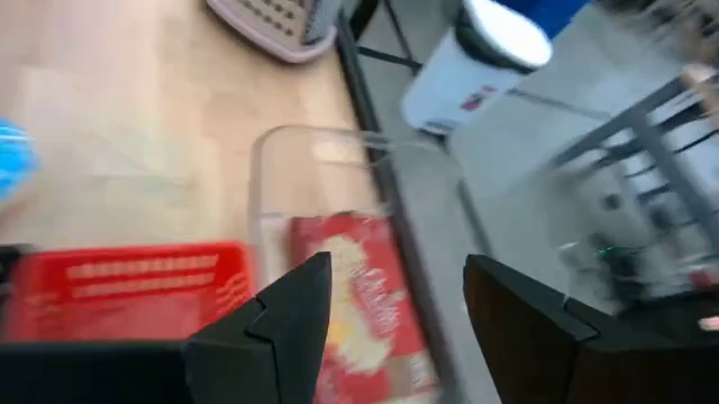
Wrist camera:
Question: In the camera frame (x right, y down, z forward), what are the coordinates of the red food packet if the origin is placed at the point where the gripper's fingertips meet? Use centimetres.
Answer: (0.3, 11.2, 17.7)

